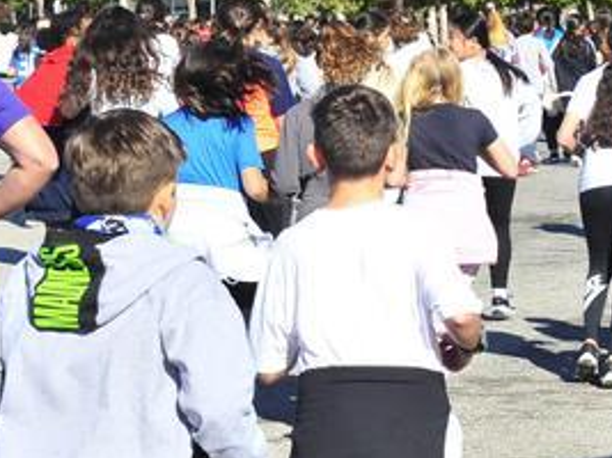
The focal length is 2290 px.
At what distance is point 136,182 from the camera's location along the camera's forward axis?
486 centimetres

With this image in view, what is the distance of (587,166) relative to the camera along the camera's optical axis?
11553 millimetres

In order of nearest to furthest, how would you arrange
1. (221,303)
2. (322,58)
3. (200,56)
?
(221,303), (200,56), (322,58)

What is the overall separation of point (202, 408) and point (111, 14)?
5.21 meters

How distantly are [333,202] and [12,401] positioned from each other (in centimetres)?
140

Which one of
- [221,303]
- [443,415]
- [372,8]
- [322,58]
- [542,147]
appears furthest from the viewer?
[542,147]

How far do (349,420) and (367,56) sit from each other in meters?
4.93

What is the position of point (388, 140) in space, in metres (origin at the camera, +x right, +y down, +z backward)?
(0.21, -0.22, -5.75)

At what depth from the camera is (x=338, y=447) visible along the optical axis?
17.9ft

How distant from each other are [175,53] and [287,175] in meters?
6.61

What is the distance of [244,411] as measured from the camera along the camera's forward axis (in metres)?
4.68

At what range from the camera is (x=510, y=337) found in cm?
1308

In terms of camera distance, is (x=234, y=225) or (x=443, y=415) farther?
(x=234, y=225)

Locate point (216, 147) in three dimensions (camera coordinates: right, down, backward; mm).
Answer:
(-341, -311, -8739)

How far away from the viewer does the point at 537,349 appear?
1268 centimetres

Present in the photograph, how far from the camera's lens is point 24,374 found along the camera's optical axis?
470cm

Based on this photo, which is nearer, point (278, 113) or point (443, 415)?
point (443, 415)

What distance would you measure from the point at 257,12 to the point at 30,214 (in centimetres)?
204

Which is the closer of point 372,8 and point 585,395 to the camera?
point 585,395

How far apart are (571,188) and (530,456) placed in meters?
13.1

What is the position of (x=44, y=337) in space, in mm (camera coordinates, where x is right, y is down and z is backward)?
(-536, 223, -4699)

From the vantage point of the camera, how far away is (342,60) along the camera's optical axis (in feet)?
33.6

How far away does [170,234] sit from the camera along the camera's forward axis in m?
8.72
